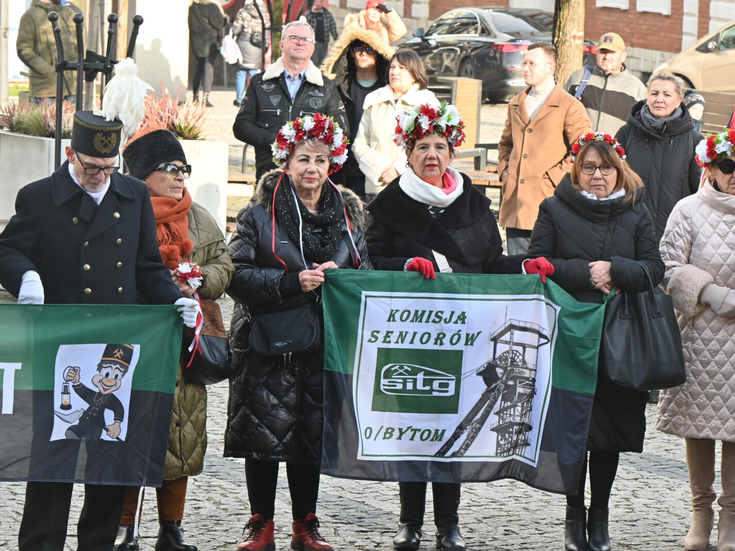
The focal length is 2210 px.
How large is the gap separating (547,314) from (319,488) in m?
2.27

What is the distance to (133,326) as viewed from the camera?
9358mm

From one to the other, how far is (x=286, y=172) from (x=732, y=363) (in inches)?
93.8

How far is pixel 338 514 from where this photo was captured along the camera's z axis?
37.2 ft

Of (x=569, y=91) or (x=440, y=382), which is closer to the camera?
(x=440, y=382)

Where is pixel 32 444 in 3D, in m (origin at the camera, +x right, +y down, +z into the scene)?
(-1.39, 0.70, 9.16)

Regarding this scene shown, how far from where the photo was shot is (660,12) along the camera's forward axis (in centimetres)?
5523

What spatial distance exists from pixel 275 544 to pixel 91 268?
1992 mm

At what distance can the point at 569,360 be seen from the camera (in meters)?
10.4

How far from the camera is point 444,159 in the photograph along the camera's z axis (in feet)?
34.9

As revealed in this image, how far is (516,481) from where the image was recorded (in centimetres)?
1173

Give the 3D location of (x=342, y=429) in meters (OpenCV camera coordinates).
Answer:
(-0.12, 0.71, 10.17)

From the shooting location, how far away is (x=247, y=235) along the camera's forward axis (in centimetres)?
1015

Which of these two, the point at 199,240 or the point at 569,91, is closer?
the point at 199,240

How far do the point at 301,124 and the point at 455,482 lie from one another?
71.5 inches

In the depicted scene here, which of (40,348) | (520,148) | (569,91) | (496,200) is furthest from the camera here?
(496,200)

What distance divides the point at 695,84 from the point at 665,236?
27540 millimetres

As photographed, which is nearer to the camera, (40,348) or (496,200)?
(40,348)

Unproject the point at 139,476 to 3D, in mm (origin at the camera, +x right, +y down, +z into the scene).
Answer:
(-963, 848, 9344)

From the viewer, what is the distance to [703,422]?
35.1 feet

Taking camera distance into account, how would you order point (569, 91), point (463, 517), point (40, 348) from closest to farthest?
point (40, 348), point (463, 517), point (569, 91)

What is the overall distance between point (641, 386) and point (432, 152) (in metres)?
1.51

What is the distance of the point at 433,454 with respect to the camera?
1031 centimetres
